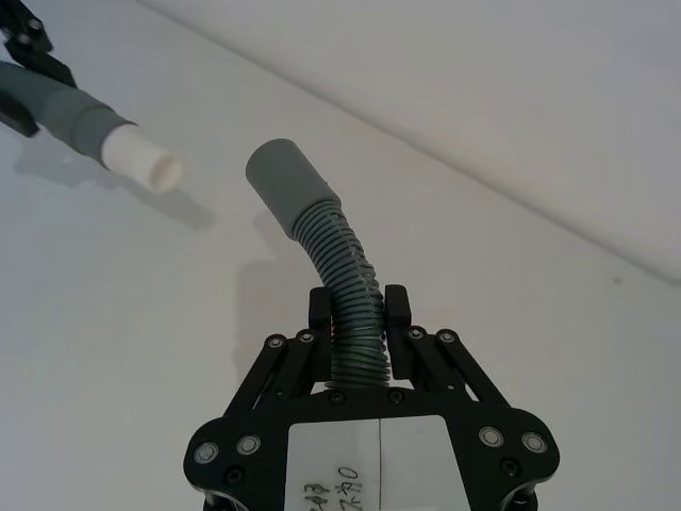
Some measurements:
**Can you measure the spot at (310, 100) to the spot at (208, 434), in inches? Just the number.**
14.0

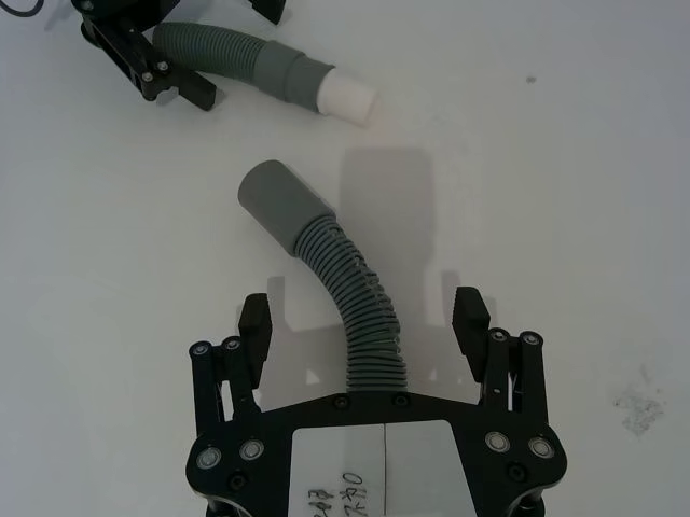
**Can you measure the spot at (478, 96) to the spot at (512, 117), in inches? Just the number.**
0.8

